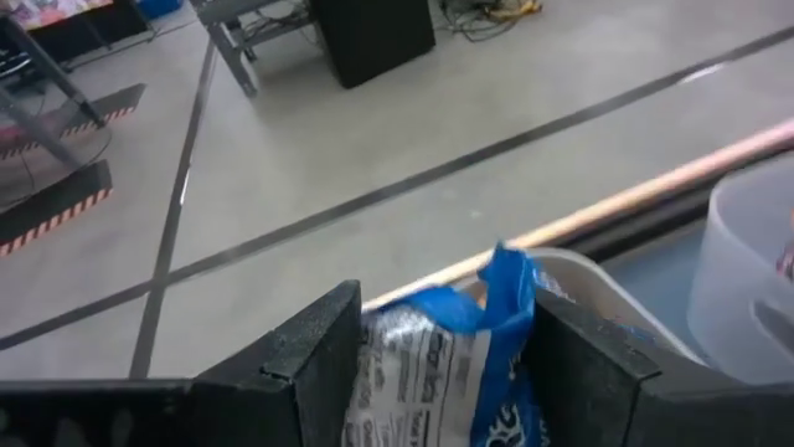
fingertip-to-blue-and-silver packet seen at column 453, row 354 distance - 0.029 meters.
